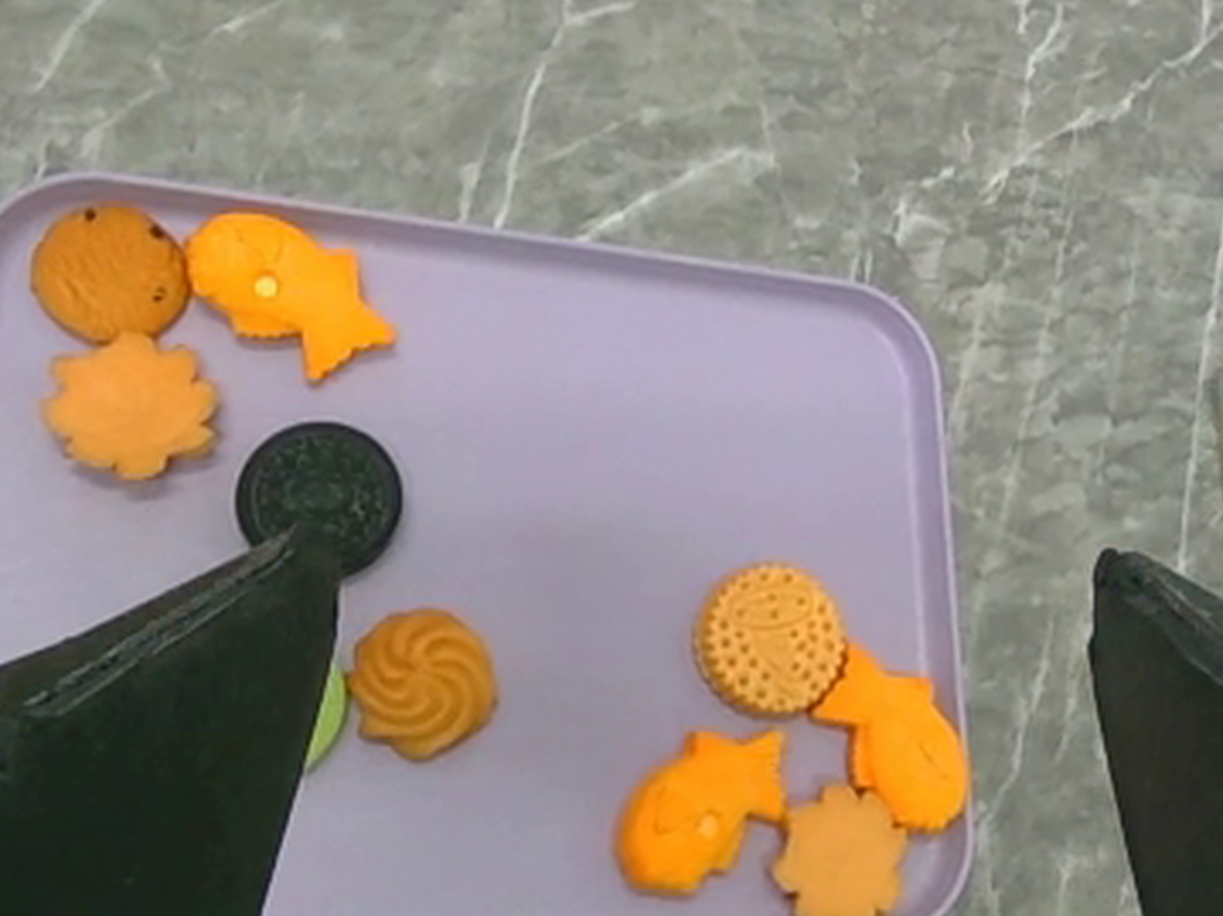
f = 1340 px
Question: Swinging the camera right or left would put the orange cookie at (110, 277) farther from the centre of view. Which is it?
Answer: right

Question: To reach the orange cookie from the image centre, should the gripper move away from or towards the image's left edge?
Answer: towards

